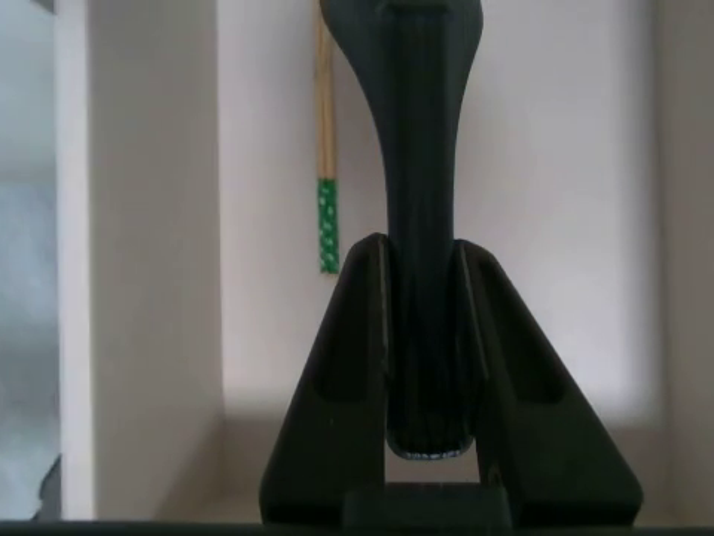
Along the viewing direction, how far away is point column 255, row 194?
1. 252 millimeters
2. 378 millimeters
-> 2.
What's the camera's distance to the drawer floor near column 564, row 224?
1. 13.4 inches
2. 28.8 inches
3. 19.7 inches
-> 1.
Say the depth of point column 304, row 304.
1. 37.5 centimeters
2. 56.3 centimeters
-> 1.
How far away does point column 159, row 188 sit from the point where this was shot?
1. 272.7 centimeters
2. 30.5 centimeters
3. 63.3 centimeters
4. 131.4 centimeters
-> 2.
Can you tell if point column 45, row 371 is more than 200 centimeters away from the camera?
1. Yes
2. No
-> 2.
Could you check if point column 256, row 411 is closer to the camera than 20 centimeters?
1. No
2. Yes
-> 1.
